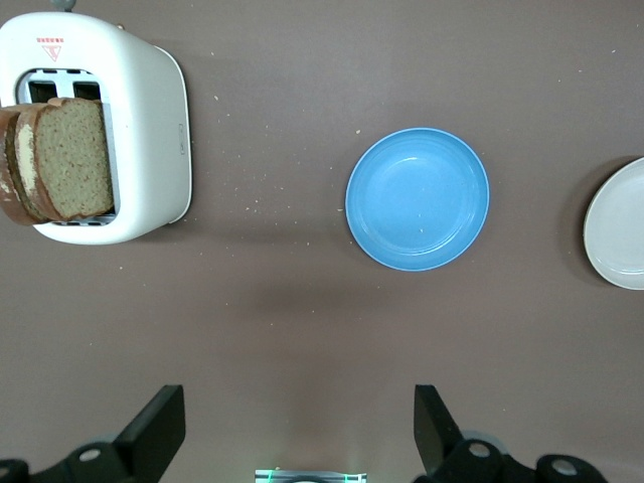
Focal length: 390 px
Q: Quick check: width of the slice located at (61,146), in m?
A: 0.084
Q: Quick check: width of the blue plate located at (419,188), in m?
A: 0.196
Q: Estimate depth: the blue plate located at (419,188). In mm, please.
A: 549
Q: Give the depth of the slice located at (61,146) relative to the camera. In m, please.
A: 0.337
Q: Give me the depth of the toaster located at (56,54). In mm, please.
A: 360
